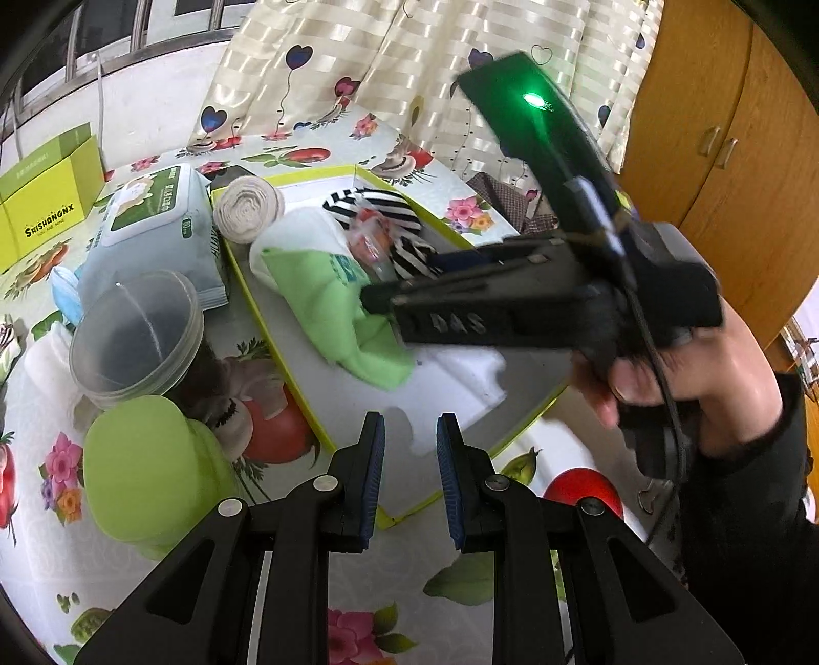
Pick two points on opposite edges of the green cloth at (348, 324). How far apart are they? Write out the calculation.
Actual span ≈ 8.7 cm
Endpoints: (302, 250), (389, 389)
Span in pixels = √((389 - 302)² + (389 - 250)²) = 164 px
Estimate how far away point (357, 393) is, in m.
0.163
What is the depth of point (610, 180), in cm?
7.0
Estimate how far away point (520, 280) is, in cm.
10.1
